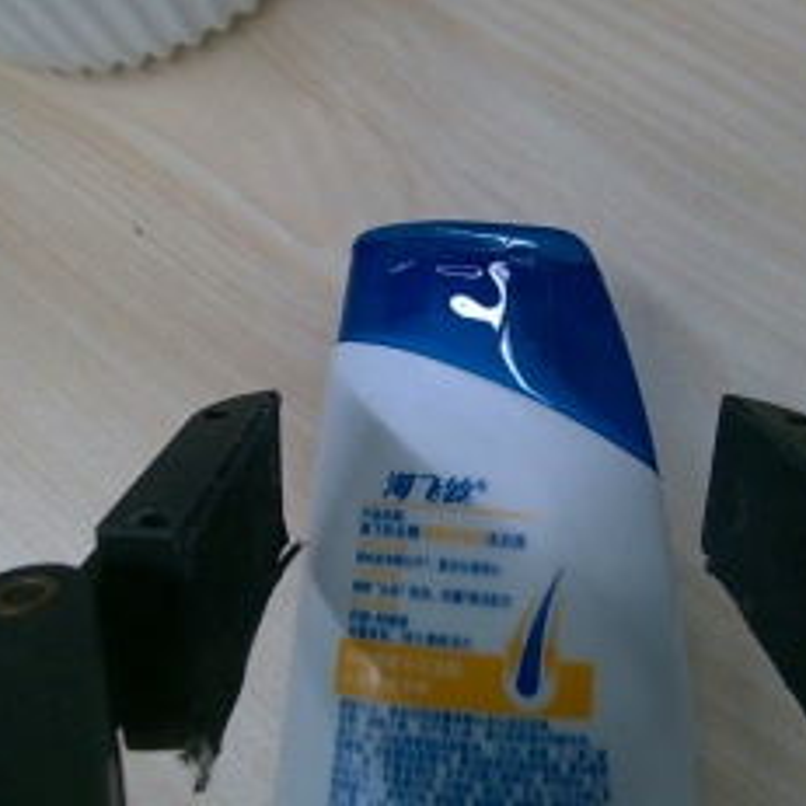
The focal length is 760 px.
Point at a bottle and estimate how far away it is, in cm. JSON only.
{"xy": [490, 685], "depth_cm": 10.0}
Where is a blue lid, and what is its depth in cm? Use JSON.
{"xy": [479, 294], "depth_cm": 11.5}
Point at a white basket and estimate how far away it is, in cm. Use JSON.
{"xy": [64, 19], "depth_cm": 15.4}
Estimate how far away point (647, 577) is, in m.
0.11
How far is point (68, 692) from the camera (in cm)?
5.4
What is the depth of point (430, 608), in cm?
10.3
